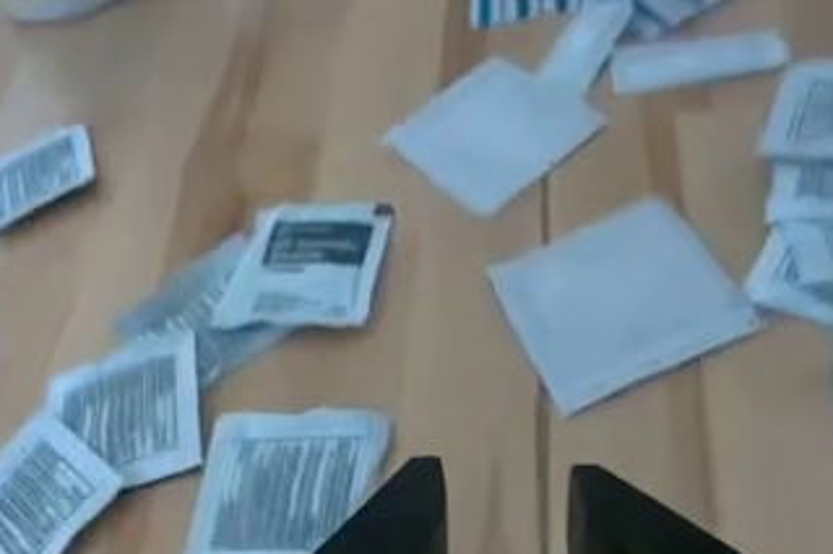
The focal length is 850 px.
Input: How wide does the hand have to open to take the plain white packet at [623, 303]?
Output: 64 millimeters.
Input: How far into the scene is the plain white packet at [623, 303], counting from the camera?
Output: 254 millimeters.
